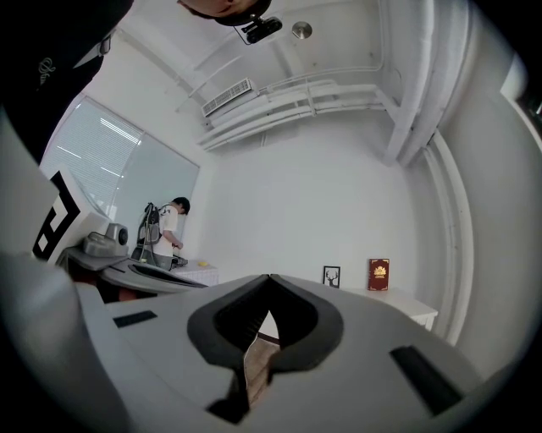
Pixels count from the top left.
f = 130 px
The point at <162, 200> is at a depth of 1.50 m.
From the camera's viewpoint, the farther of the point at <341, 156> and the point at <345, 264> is the point at <341, 156>.
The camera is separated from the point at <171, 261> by 1.19 m.
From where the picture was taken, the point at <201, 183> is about 2.10 m away.
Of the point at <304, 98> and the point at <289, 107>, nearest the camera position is the point at <304, 98>.
